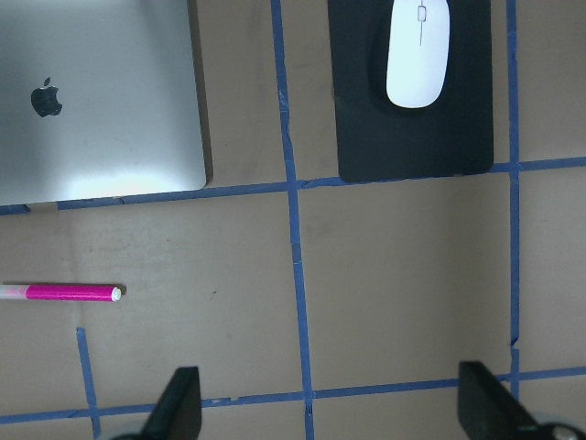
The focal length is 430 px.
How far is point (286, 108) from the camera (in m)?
0.441
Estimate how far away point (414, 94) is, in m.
0.430
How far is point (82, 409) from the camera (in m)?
0.486
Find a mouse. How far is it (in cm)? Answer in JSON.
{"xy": [419, 22], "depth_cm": 41.2}
